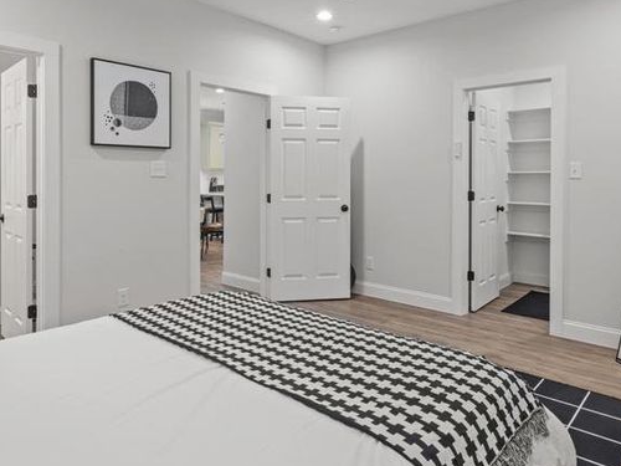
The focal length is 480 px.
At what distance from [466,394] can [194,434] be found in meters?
0.74

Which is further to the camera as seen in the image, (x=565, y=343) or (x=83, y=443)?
(x=565, y=343)

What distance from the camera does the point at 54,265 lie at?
329 centimetres

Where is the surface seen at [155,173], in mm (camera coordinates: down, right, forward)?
(-484, -1203, 3779)

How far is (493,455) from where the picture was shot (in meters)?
1.33

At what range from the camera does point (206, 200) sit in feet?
29.9

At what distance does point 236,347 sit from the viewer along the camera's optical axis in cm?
176

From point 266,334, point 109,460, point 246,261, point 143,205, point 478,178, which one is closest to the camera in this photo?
point 109,460

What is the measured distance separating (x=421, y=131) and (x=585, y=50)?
1512mm

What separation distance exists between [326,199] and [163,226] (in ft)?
5.46

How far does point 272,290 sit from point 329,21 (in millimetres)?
2641

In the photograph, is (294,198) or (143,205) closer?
(143,205)

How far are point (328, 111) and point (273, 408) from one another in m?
3.84

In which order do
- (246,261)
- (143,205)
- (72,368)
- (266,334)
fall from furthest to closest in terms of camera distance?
(246,261), (143,205), (266,334), (72,368)

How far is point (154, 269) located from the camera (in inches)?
151

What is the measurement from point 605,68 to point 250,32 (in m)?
2.99

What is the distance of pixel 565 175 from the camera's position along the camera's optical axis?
3.70 metres

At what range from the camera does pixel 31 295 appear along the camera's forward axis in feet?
10.9

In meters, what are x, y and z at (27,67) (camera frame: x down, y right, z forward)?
(-1.13, -1.91, 3.22)

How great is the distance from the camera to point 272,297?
4.88m

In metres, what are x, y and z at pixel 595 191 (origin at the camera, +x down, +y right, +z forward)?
(-0.32, 2.15, 3.58)

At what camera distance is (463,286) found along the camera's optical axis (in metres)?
4.47

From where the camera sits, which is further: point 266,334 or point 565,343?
point 565,343
